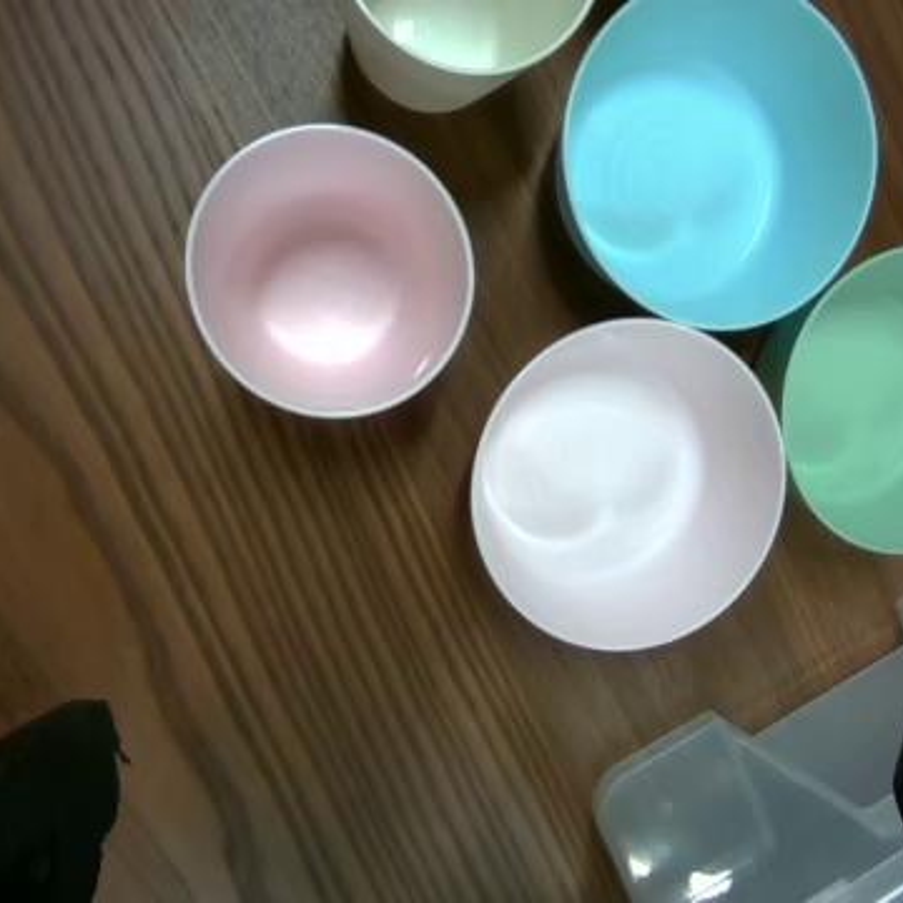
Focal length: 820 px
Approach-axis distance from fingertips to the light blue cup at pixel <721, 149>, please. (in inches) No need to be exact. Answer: 11
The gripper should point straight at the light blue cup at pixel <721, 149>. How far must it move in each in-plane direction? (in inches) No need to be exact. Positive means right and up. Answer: +3, +2
